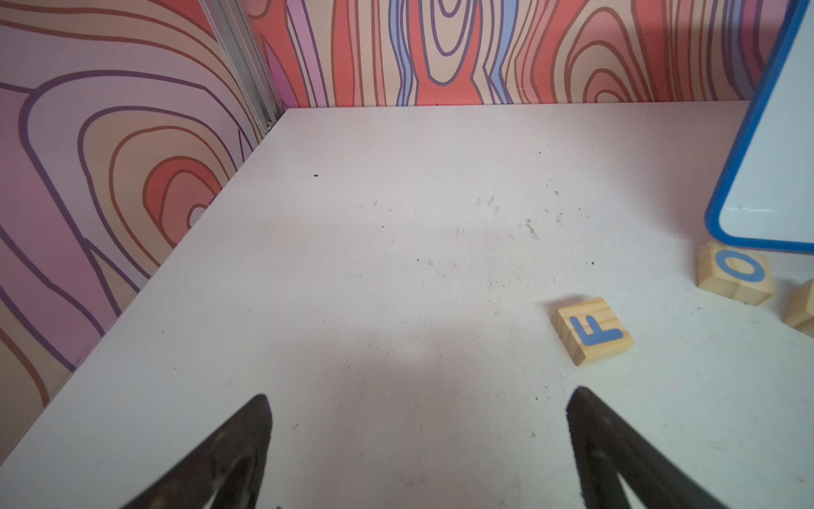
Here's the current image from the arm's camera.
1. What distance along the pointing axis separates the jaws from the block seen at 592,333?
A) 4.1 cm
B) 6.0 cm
B) 6.0 cm
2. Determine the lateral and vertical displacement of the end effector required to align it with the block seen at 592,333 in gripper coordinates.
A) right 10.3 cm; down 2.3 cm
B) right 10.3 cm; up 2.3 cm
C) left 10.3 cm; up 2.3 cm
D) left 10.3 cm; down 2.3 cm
A) right 10.3 cm; down 2.3 cm
